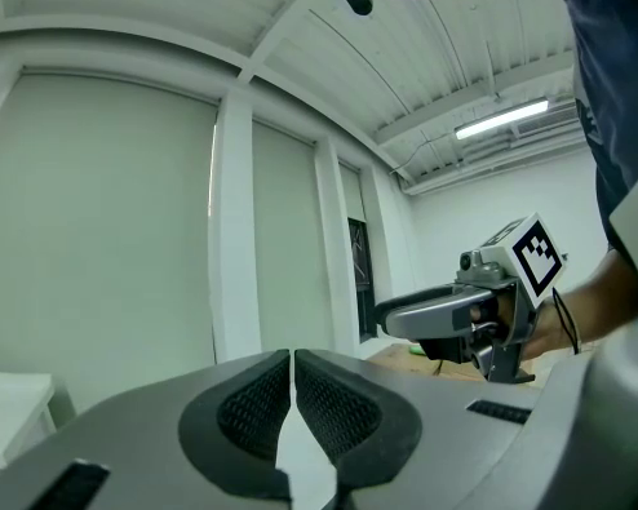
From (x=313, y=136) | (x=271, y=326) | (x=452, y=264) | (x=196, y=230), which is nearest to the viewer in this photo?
(x=196, y=230)

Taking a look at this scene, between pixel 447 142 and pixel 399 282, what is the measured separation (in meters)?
2.125

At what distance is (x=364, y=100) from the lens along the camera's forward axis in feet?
5.502

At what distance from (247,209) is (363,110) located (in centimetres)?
175.3

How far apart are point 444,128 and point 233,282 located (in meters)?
2.980

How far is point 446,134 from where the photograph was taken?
2.198 metres

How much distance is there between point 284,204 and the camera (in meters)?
1.430

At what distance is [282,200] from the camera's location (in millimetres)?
1418

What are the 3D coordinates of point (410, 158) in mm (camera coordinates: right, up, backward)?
(1401, 1446, -2713)

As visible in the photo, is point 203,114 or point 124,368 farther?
point 203,114

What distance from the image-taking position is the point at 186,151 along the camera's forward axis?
923 millimetres

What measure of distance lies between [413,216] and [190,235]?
11.092ft

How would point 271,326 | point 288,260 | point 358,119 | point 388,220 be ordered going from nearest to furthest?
point 271,326 < point 288,260 < point 358,119 < point 388,220

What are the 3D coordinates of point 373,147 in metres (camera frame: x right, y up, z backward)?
(0.691, 1.291, -2.204)

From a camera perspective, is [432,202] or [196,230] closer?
[196,230]

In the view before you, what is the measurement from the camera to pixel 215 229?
938 mm

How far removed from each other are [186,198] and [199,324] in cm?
70.7

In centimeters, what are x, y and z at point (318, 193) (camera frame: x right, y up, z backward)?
(0.2, 56.7, -174.7)

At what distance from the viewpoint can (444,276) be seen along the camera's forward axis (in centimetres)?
296.4

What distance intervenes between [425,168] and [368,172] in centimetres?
147.4

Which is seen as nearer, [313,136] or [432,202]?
[313,136]

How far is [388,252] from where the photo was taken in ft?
7.370

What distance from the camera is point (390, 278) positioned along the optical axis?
2211mm
